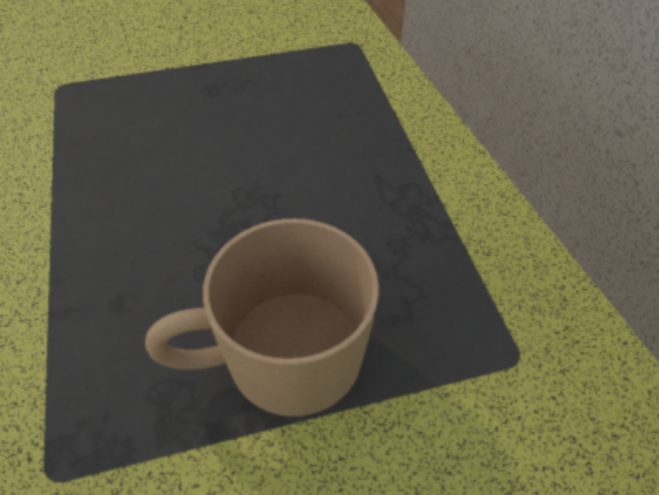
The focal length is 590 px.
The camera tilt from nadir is 38°.
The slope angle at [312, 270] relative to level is 86°.
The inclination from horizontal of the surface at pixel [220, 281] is 87°.
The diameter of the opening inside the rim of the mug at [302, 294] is 3 inches.
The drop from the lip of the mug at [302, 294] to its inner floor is 2 inches.
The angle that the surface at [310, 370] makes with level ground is 87°.
